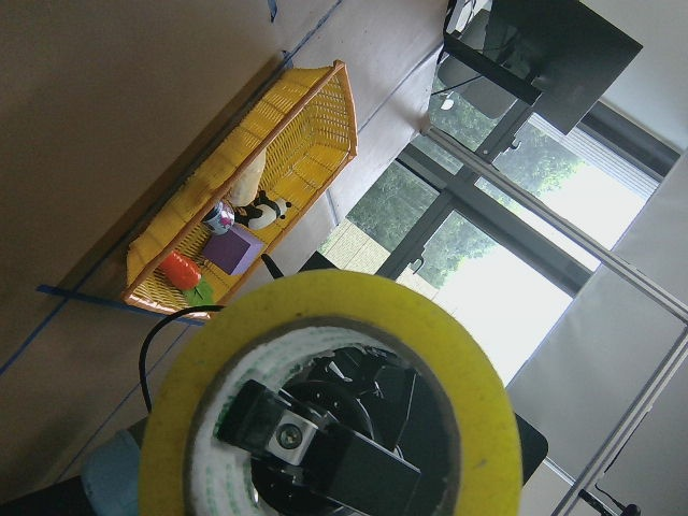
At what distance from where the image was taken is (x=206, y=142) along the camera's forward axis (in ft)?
2.034

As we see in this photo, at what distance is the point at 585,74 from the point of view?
1.099 metres

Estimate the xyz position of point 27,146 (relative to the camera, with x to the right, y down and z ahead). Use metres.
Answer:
(-0.262, -0.094, 0.411)

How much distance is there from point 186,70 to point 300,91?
162mm

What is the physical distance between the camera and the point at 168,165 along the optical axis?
0.588m

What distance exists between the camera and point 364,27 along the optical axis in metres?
0.761

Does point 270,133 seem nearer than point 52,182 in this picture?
No

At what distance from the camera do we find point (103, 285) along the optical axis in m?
0.642

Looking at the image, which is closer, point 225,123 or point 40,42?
point 40,42

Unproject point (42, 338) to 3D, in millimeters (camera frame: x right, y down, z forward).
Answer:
(-369, 94, 609)

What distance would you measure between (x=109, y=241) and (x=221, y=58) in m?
0.250

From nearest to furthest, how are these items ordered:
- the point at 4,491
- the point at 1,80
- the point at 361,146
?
the point at 1,80, the point at 4,491, the point at 361,146

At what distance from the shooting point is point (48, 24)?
1.172ft

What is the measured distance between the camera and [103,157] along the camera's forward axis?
1.614ft

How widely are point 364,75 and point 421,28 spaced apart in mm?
177

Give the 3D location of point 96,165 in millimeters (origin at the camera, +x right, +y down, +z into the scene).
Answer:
(-244, -94, 491)

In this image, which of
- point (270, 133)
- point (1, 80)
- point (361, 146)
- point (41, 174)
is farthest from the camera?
point (361, 146)

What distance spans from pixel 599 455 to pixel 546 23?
1.036m

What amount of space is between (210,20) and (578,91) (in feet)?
3.204

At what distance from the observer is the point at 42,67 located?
375 millimetres

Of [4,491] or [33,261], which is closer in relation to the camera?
[33,261]

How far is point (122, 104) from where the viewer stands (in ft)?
1.532

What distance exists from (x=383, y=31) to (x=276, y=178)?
29.9cm
